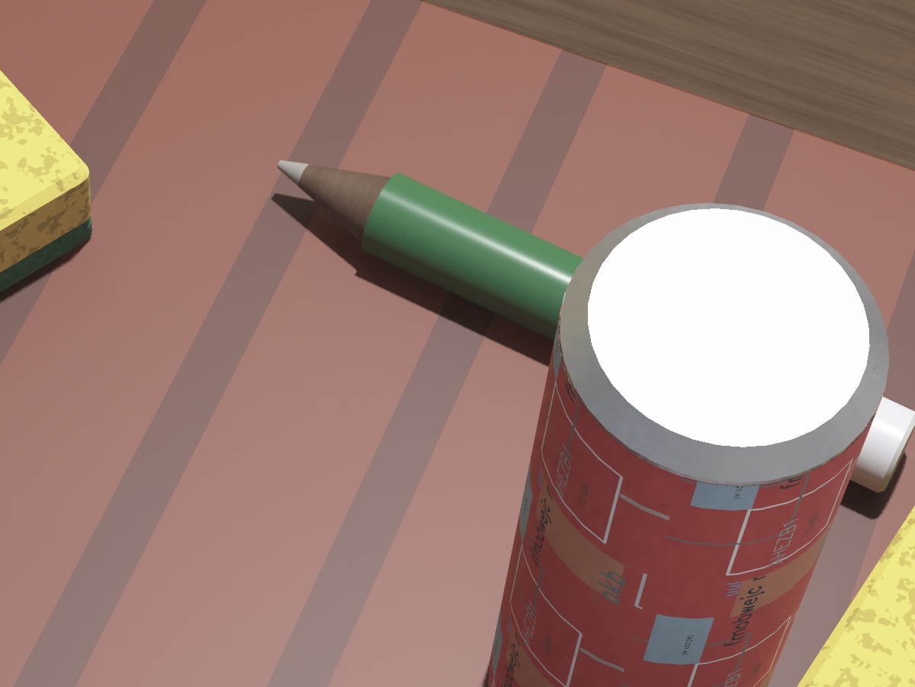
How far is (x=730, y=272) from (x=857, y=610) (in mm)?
109

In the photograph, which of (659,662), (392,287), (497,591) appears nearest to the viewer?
(659,662)

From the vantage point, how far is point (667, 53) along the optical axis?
1446mm

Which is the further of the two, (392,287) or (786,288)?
(392,287)

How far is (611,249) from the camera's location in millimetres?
445

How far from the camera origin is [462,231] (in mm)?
586

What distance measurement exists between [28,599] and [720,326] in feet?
0.585

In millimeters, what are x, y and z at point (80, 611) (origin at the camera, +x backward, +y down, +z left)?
(-551, 53, 75)

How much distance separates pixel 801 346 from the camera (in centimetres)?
43.7

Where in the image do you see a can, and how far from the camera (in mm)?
(688,453), 427 mm

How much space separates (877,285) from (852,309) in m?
0.170

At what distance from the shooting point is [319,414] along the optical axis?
580mm

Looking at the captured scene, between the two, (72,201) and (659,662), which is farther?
(72,201)

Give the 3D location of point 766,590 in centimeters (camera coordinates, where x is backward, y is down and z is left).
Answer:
(-46.4, 4.1, -5.2)

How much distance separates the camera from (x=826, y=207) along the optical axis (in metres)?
0.620

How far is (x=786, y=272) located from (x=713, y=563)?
0.049m

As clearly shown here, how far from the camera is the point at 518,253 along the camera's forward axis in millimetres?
584

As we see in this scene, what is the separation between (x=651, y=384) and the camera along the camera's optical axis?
0.431 m
